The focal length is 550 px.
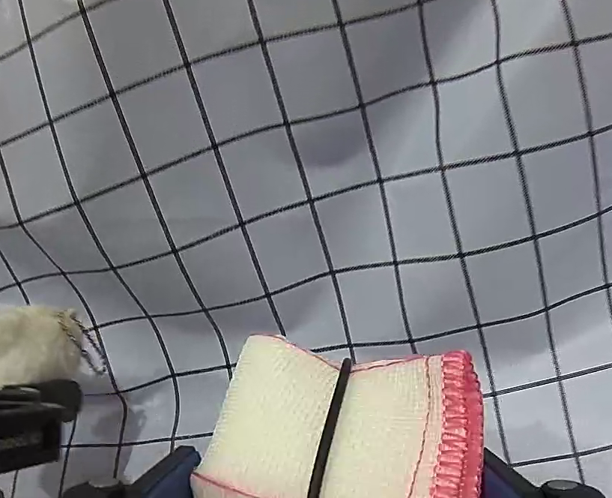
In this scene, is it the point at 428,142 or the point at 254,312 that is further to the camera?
the point at 254,312

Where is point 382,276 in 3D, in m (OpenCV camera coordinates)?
(0.037, 0.013, 0.273)

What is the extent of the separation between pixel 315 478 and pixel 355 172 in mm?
174

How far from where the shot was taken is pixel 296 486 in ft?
0.365

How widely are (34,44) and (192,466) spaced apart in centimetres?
20.0

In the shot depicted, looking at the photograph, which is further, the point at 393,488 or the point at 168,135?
the point at 168,135

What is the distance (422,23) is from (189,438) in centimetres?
23.8

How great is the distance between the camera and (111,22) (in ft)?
0.720

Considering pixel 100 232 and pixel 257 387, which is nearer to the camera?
pixel 257 387

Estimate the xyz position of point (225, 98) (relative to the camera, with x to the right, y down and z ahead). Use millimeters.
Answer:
(-35, -66, 239)

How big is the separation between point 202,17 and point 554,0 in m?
0.145

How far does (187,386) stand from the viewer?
1.015 ft

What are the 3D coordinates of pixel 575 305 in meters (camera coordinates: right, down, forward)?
(0.132, 0.025, 0.253)

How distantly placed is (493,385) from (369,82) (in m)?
0.160

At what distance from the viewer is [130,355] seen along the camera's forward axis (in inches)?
11.92

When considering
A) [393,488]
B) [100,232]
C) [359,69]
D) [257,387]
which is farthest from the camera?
[100,232]

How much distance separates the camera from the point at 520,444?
0.817 ft

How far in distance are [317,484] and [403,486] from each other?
1.8 centimetres

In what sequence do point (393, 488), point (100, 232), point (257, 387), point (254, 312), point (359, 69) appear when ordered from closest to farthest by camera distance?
point (393, 488)
point (257, 387)
point (359, 69)
point (100, 232)
point (254, 312)

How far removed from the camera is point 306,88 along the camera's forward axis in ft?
0.785

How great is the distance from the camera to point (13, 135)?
0.237 metres

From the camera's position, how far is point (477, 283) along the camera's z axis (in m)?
0.256

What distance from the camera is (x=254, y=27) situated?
0.224 meters
